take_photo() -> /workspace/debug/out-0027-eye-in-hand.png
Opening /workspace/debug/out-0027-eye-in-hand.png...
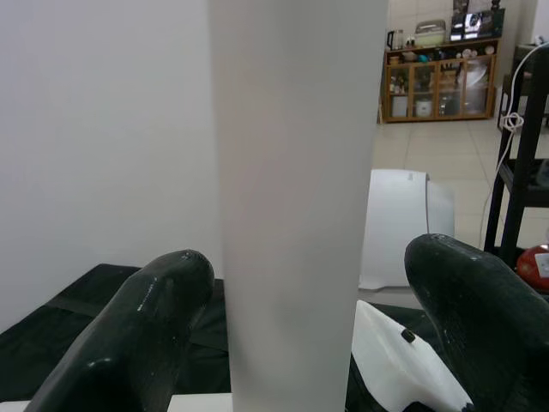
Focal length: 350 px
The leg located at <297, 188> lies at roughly 0.07m from the camera.
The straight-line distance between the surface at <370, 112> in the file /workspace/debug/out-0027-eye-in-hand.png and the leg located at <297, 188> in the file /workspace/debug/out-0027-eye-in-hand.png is 0.02m.
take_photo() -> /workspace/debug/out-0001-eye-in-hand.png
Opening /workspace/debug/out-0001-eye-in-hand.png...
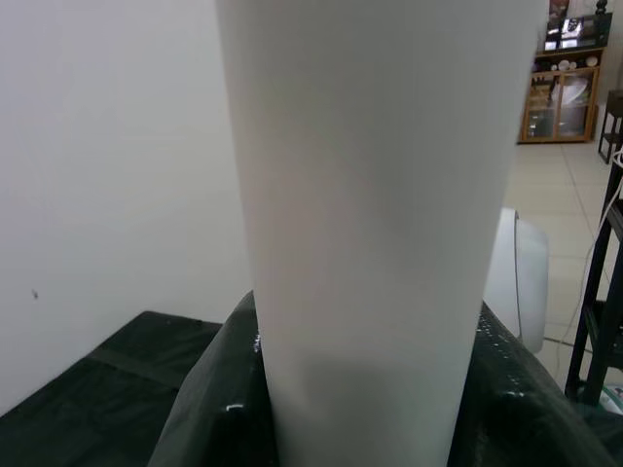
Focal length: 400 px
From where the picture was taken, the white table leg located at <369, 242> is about 0.05m away.
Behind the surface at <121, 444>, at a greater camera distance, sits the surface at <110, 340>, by 0.16m.
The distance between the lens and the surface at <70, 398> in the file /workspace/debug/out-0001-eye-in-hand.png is 0.45m.
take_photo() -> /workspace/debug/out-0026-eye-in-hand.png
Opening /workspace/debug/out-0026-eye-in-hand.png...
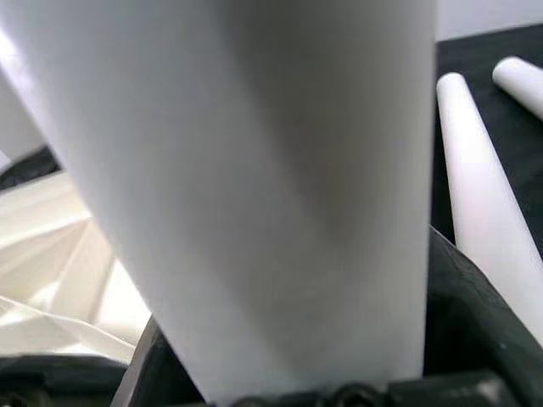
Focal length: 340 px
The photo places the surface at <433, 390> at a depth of 0.06m.
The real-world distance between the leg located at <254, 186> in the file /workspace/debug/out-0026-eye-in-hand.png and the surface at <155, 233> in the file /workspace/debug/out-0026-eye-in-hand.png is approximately 0.02m.
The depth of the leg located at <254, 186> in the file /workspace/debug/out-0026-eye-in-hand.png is 0.05m.
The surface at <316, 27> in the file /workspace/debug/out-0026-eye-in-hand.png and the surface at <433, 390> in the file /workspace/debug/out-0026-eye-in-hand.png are 0.06m apart.
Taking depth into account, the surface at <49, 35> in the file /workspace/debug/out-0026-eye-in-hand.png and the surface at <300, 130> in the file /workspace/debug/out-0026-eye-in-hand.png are 0.03m apart.
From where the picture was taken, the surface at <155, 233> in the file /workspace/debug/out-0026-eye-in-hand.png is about 0.05m away.
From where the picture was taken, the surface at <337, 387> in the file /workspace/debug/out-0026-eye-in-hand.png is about 0.06m away.
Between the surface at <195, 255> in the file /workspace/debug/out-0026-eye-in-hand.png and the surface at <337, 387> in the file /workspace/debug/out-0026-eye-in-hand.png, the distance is 0.04m.
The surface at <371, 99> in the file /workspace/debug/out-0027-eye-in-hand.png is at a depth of 0.07m.
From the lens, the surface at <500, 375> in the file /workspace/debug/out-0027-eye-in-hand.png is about 0.07m away.
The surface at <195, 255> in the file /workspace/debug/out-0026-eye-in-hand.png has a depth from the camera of 0.05m.
